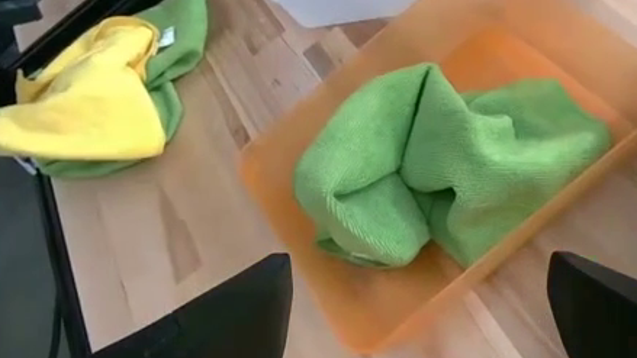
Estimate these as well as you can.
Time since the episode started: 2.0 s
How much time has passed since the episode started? 2.0 s have passed since the episode started.
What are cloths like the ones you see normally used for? Wiping and cleaning surfaces
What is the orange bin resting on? The orange bin is resting on a wooden surface.
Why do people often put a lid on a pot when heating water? A lid keeps heat in, so the water boils sooner.
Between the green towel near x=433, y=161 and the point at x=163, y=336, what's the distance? roughly 263 mm
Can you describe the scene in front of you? A wooden surface holds a translucent orange bin with a crumpled green cloth in it. A yellow cloth and another green cloth lie in a pile at the upper left, near a black edge. Two dark gripper fingers show at the bottom left and right of the view.
